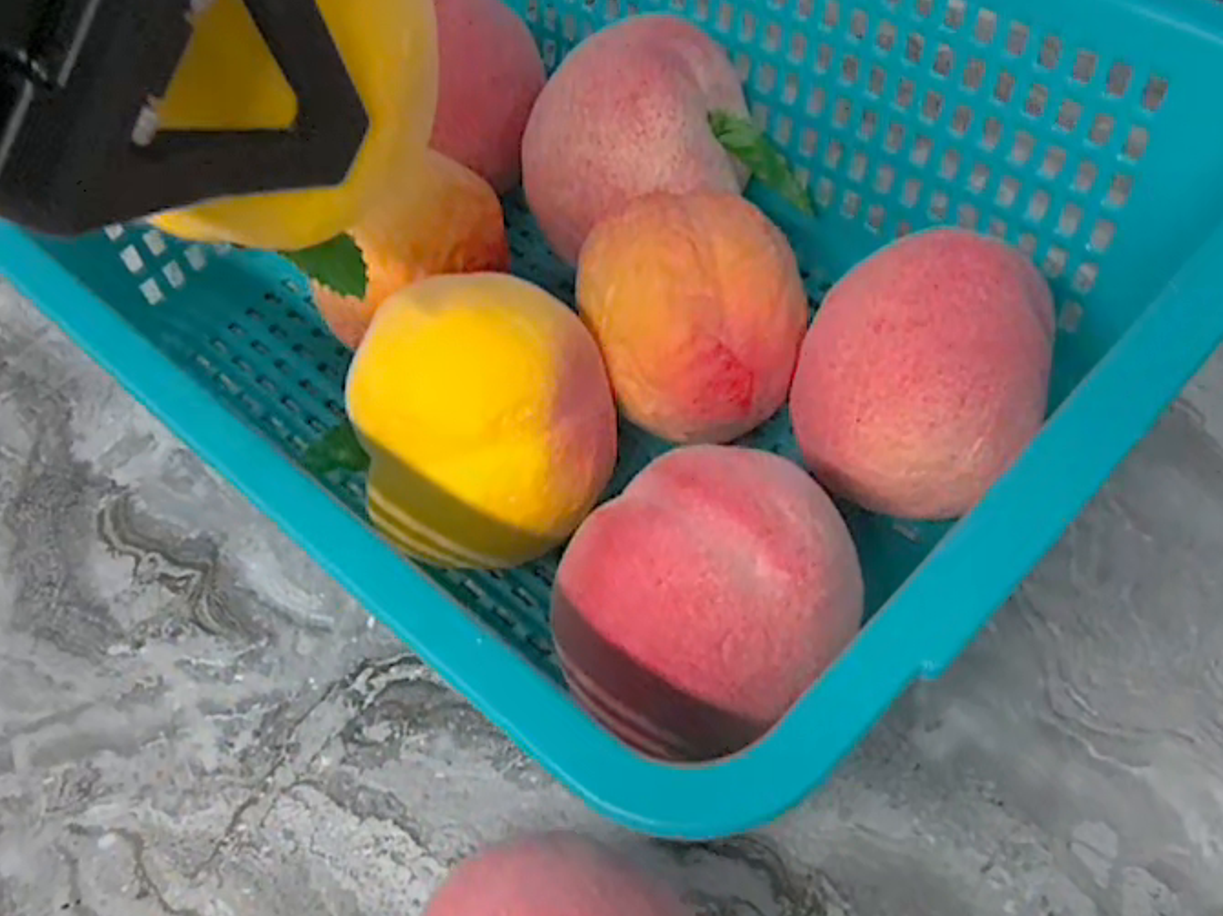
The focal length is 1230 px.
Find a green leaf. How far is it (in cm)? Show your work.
Pixel: (738, 134)
Edge pixels: (720, 111), (810, 216)
Apparent size = √((810 - 720)² + (216 - 111)²) = 138 px
Physical size ≈ 4.6 cm
Distance from the camera = focal length · physical size / apparent size = 1230 · 4.6 / 138 = 41.0 cm
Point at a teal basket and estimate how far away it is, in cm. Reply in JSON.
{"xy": [982, 81], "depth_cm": 37.0}
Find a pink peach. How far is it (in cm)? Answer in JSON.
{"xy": [714, 590], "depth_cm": 28.8}
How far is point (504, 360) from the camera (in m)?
0.34
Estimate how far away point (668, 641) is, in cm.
28.8
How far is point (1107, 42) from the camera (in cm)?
33.7
